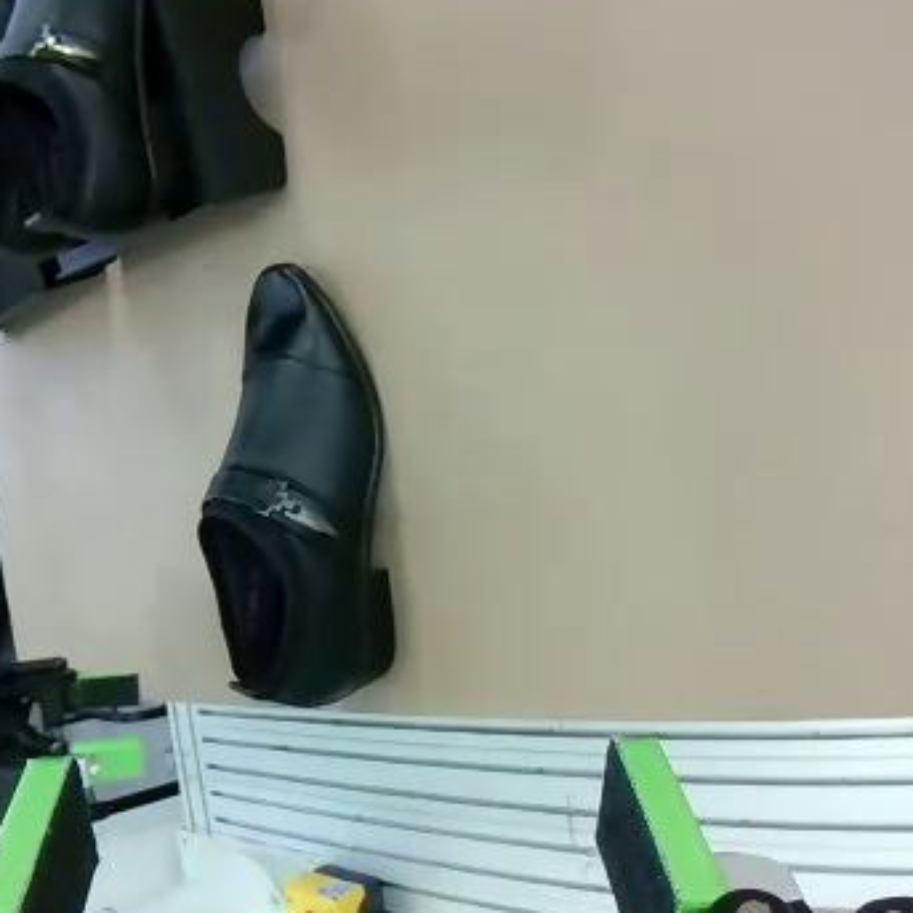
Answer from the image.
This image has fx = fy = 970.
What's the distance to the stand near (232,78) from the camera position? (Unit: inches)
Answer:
Looks like 23.9 in.
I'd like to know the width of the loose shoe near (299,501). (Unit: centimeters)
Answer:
Around 10.2 cm across.
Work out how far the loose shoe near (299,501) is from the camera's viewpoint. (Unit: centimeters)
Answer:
About 55.2 cm.
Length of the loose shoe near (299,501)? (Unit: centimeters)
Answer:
It comes to about 27.1 cm.
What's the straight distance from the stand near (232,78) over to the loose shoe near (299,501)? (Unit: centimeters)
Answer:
That's roughly 29.2 cm.
